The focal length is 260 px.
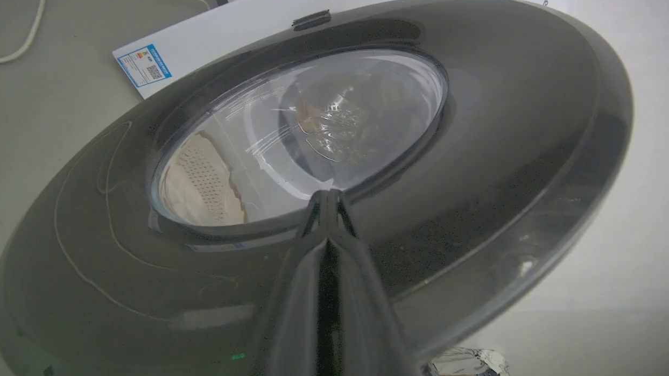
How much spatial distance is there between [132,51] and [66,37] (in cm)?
12.5

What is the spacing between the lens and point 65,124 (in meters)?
0.452

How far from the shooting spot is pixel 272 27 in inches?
17.82

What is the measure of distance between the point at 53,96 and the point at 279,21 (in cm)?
42.7

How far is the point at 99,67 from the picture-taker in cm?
50.7

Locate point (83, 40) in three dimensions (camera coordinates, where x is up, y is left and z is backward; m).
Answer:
(0.293, 0.496, -0.480)

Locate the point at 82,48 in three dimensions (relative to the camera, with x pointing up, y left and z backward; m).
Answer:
(0.276, 0.496, -0.479)

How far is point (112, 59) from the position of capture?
53.1cm

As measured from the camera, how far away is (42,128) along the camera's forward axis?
1.385 feet

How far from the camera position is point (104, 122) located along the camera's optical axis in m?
0.516

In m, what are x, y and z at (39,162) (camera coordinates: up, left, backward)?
(0.044, 0.506, -0.419)

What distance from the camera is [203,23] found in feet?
1.579

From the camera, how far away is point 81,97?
47.6 centimetres

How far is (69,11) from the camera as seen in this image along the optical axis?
1.496 feet

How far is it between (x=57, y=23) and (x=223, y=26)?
12.16 inches

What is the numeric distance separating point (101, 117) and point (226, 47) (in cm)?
29.7
